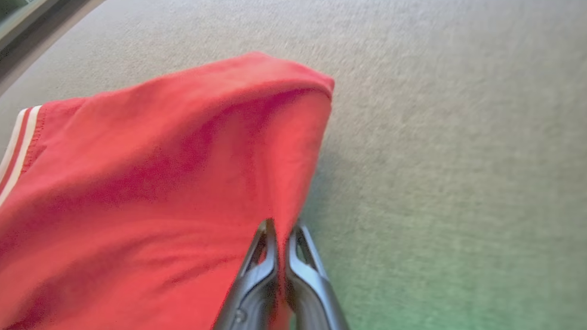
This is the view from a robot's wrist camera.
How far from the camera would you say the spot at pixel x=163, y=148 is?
About 12.3 cm
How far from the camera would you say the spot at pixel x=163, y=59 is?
About 23.6 cm
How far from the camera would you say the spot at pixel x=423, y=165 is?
About 12.9 cm
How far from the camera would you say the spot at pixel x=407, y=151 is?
About 13.4 cm
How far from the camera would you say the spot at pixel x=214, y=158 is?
About 12.6 cm
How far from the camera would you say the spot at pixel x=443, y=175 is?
About 12.5 cm
